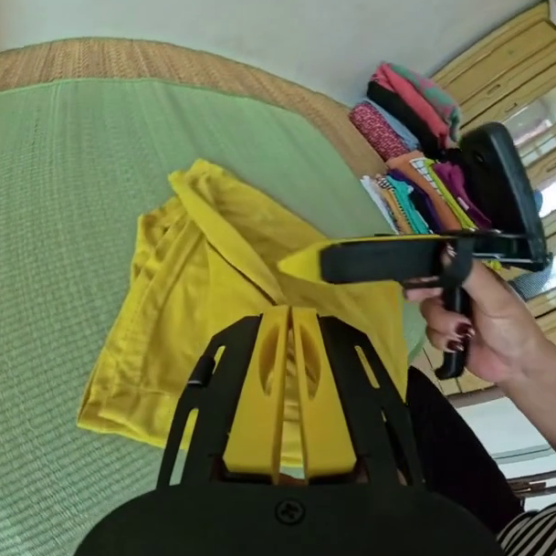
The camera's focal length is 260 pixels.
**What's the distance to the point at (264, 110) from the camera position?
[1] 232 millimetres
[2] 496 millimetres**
2

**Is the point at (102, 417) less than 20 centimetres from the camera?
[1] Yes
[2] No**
1

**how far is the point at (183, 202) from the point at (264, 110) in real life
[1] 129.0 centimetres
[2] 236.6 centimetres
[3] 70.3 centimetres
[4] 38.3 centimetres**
4

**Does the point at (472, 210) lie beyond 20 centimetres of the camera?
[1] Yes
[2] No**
1

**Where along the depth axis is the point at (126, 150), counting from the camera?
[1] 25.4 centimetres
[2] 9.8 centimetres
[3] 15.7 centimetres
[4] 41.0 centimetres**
1

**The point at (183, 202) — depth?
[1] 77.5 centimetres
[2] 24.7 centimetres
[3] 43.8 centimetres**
2

